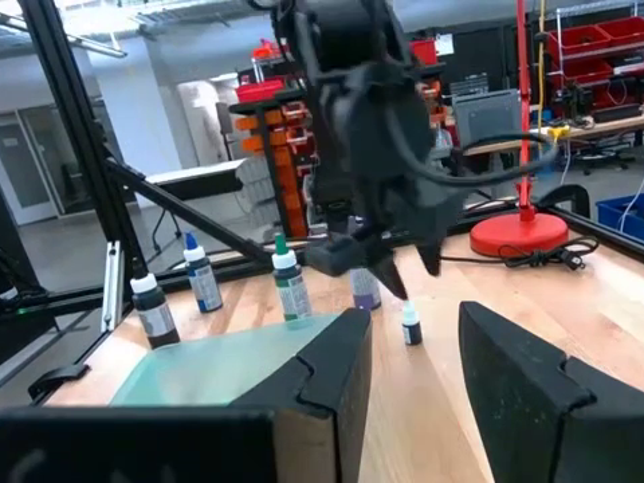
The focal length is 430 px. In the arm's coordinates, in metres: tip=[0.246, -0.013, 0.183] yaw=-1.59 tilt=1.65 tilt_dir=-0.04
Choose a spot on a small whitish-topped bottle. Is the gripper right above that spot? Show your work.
Small whitish-topped bottle: at (409, 324)
Going straight down, the gripper lands: below the image
Offset right in the image ~ -0.002 m
Offset up in the image ~ 0.312 m
Image right, in the arm's axes = (cos(yaw), sin(yaw)) = (cos(-1.59), sin(-1.59)) = (-0.019, -1.000)
Image up, in the arm's axes = (-sin(yaw), cos(yaw)) = (1.000, -0.019)
Move = offset right * image right + offset up * image up = -0.002 * (-0.019, -1.000) + 0.312 * (1.000, -0.019) = (0.312, -0.004) m
New position = tip + move = (0.246, -0.013) + (0.312, -0.004) = (0.558, -0.017) m
Distance to move = sqrt(0.312**2 + (-0.004)**2) = 0.312 m
Lined up (within 0.02 m)? 0.312 >= 0.02, so no
